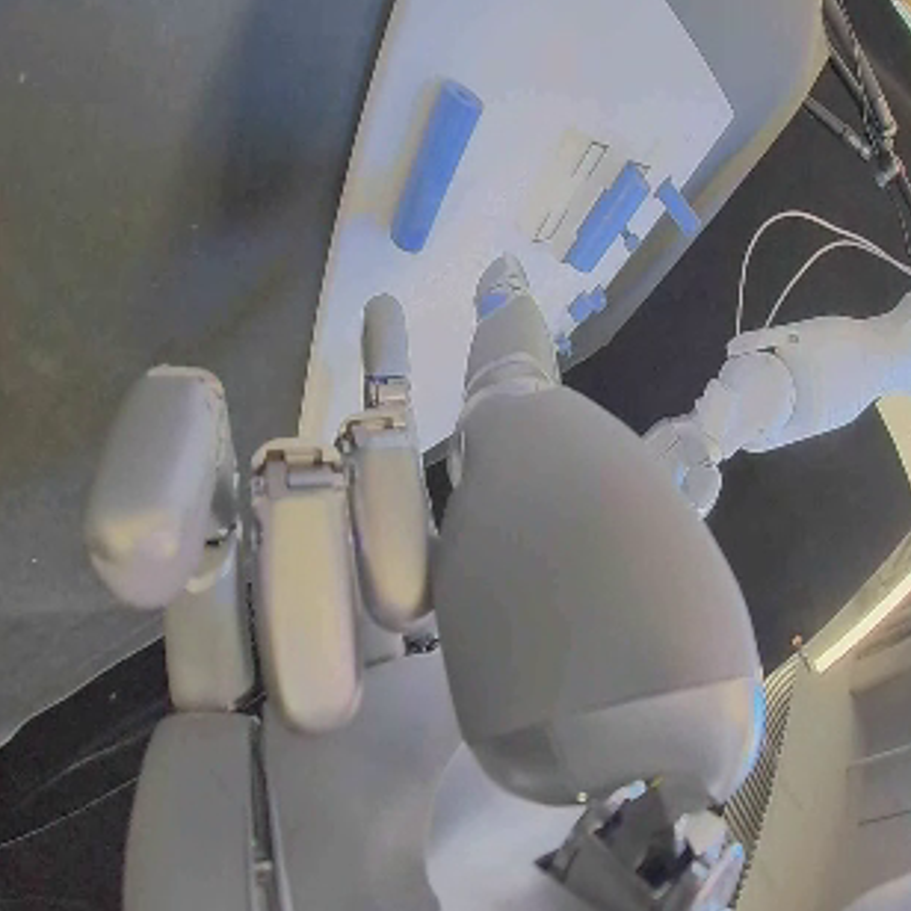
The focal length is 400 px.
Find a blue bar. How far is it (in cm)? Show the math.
Position in the image: (454, 116)
Edges: (402, 246), (464, 89)
Apparent size = sqrt((464 - 402)^2 + (246 - 89)^2) = 169 px
True size ≈ 4.7 cm
Depth = focal length * true size / apparent size = 400 * 4.7 / 169 = 11.1 cm
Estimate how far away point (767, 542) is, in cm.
92.4
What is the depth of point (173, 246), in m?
0.088
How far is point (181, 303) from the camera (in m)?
0.103
